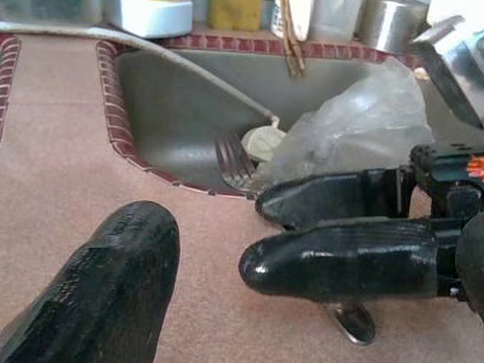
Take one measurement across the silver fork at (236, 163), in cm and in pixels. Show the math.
True size ≈ 3.9 cm
Opposite edges: (220, 172), (248, 157)
Apparent size = √((248 − 220)² + (172 − 157)²) = 32 px
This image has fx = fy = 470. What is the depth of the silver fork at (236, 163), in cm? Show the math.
Depth = focal length × true size / apparent size = 470 × 3.9 / 32 = 57.3 cm
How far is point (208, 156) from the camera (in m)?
0.579
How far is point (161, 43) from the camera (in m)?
0.498
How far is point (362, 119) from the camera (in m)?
0.537
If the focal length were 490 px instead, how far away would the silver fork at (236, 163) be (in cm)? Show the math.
Depth = focal length × true size / apparent size = 490 × 3.9 / 32 = 59.7 cm
